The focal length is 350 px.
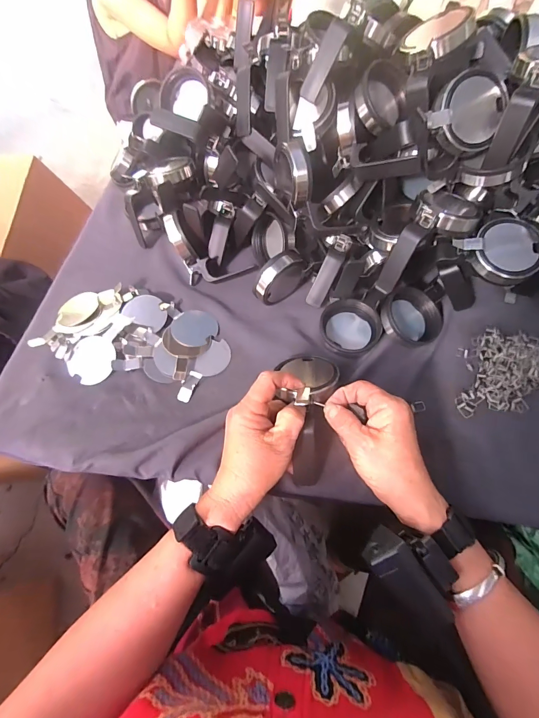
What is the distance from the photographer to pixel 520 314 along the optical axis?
1.449ft

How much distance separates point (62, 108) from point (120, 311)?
1.912 meters

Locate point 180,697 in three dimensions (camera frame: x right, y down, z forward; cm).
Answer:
(-6.2, 23.6, 24.0)

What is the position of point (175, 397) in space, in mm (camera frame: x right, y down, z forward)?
(-105, 43, 387)

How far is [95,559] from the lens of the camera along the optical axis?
1.264ft

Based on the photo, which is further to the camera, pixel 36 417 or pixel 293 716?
pixel 36 417

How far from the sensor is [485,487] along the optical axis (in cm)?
33.5

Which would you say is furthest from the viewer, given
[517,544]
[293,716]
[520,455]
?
[517,544]

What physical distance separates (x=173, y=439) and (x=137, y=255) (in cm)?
28.1

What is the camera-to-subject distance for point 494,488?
335 millimetres

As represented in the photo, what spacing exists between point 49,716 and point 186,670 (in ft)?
0.297

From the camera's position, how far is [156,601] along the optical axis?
25.5 cm

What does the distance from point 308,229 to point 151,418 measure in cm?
27.9

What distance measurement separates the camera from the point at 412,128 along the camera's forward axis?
34.3cm

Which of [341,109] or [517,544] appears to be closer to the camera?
[341,109]

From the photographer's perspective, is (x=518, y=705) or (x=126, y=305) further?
(x=126, y=305)

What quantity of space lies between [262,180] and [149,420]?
0.317 metres

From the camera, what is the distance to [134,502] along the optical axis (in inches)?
16.00

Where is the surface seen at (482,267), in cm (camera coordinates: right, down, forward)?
(23.2, -10.0, 37.6)

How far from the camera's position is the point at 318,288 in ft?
1.401

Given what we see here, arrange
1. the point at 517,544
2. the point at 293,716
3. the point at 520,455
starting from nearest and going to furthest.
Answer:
the point at 293,716
the point at 520,455
the point at 517,544

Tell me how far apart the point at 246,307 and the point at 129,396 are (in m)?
0.177

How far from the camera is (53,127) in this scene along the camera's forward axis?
1.649 metres
